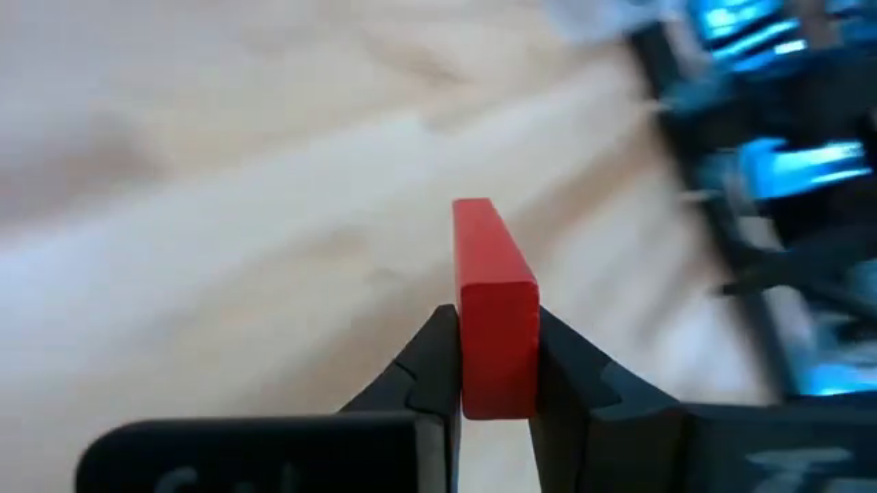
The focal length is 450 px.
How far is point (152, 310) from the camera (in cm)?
17.3
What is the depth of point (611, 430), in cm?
5.4
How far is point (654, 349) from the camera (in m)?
0.395
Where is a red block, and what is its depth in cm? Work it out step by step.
Location: (495, 322)
Edges: (458, 309), (540, 306)
Apparent span = √((540 - 458)² + (309 - 306)²) = 82 px
Physical span ≈ 1.5 cm
Distance from the camera = focal length × physical span / apparent span = 450 × 1.5 / 82 = 8.2 cm
